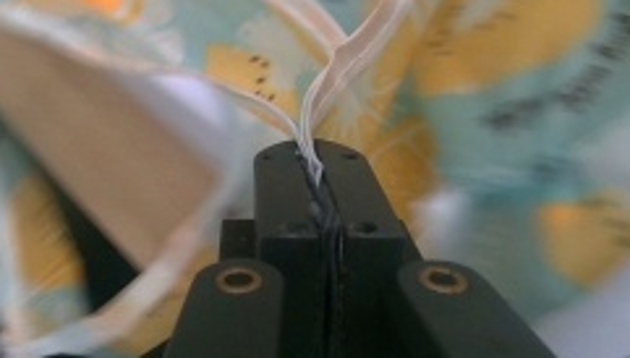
> Guess how far the cloth at (333,92) is from the lens. (Unit: m)
0.151
> If I'm looking through this camera, how far away is the surface at (461,278) in m?
0.075
> distance from camera to the surface at (210,348) in m?
0.060
> If I'm looking through this camera, how far away is the surface at (9,3) in m?
0.186
> distance from the cloth at (333,92) to the surface at (9,3) in m?
0.123
